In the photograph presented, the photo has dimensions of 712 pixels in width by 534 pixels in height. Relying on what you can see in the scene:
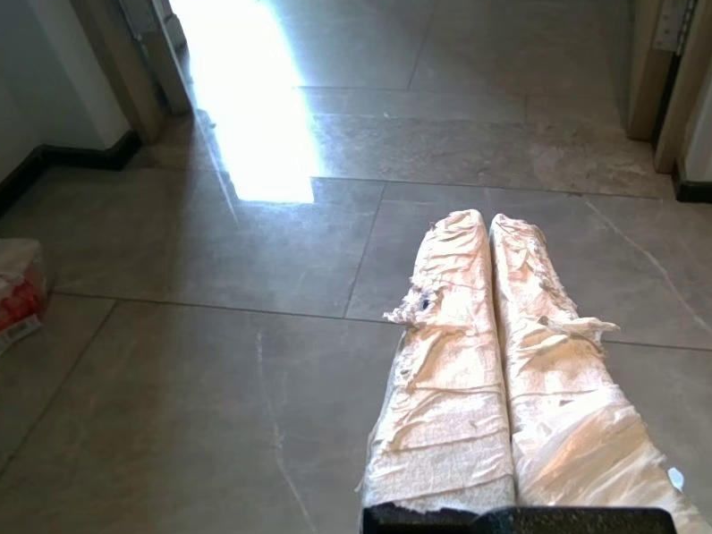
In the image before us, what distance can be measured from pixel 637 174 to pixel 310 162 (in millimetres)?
699

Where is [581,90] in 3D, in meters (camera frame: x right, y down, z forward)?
(0.566, -0.443, 1.389)

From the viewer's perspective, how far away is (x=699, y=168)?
3.336 feet

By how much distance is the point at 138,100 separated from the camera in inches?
53.54

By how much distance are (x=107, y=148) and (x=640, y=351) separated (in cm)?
116.1

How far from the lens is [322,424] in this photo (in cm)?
84.3

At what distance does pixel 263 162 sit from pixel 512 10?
1014 mm

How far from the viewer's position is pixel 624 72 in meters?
1.44

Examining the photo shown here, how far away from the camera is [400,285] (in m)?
1.01

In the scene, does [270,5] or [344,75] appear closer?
[344,75]

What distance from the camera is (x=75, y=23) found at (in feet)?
3.95

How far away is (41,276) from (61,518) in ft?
1.43

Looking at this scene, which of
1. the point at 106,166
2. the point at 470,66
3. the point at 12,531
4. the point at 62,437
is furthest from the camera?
the point at 470,66

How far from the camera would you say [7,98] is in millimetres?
1281

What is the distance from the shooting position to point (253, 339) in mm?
970

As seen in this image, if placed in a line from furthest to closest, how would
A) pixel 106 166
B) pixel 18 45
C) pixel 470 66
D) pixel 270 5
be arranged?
pixel 270 5, pixel 470 66, pixel 106 166, pixel 18 45

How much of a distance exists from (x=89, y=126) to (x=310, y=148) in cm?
46.1

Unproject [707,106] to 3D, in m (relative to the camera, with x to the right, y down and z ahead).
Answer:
(0.619, -0.284, 0.945)

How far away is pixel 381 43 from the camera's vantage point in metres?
1.69

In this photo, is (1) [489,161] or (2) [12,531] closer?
(2) [12,531]

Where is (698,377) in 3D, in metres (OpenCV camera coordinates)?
(0.508, 0.166, 0.798)

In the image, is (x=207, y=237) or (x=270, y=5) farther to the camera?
(x=270, y=5)

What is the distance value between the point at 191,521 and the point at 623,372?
0.63 metres
